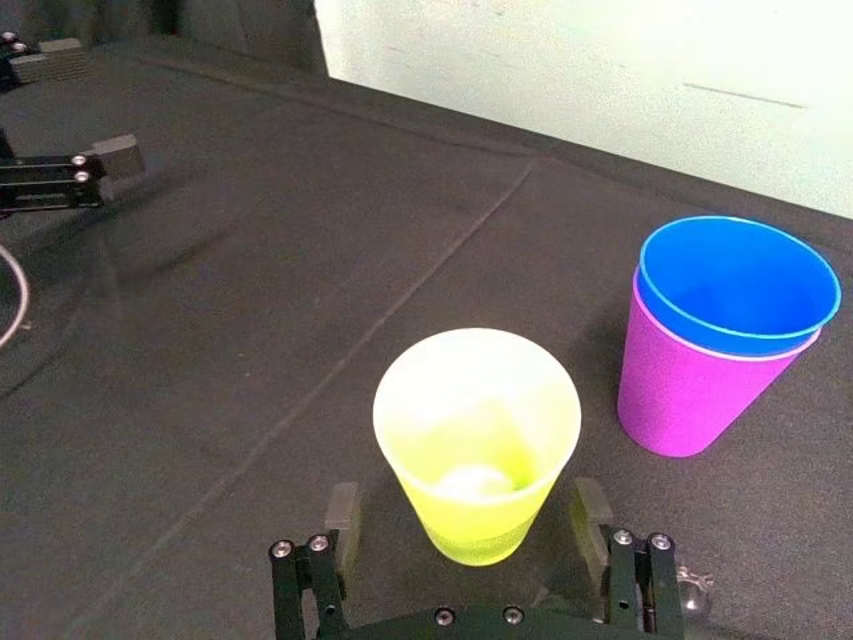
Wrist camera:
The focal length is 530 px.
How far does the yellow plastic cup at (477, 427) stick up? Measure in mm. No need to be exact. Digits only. 84
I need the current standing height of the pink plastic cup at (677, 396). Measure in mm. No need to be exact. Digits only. 78
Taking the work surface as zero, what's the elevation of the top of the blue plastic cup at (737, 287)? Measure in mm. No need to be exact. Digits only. 92
